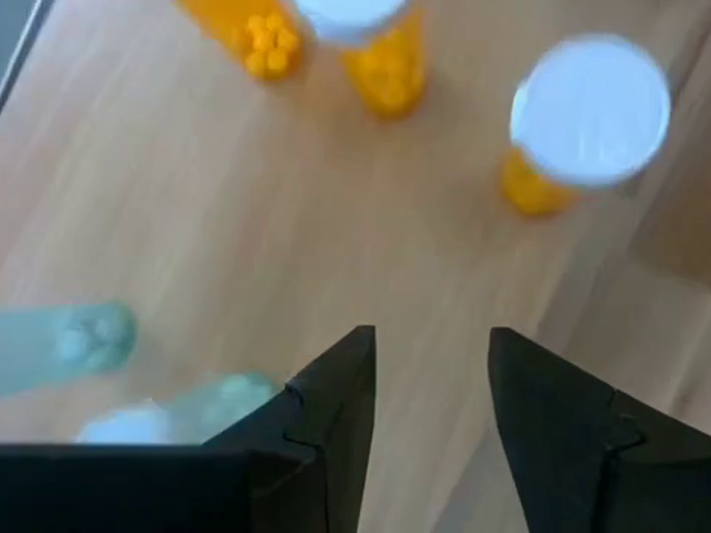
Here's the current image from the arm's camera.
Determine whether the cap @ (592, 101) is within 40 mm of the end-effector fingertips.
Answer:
no
